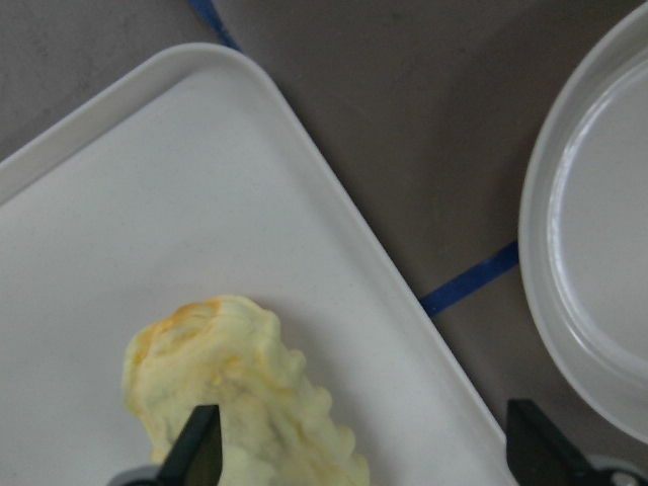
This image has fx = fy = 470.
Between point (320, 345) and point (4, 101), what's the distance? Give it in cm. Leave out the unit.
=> 17
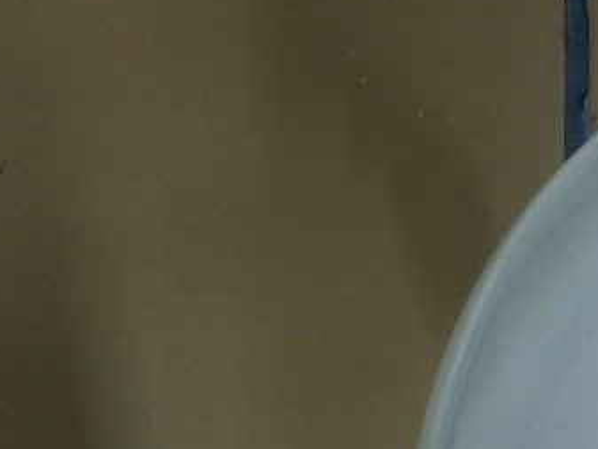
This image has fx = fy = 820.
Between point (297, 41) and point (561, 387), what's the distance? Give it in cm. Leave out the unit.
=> 12
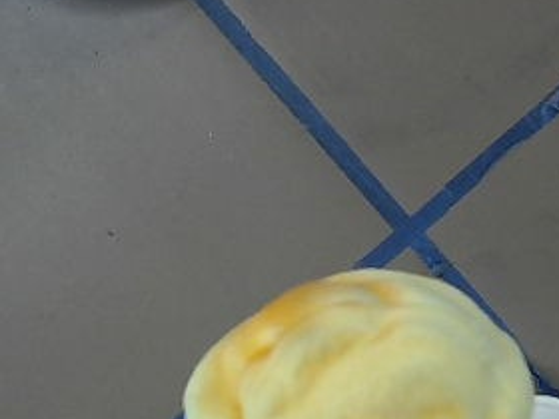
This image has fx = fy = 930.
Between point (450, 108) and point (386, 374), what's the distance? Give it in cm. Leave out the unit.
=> 30
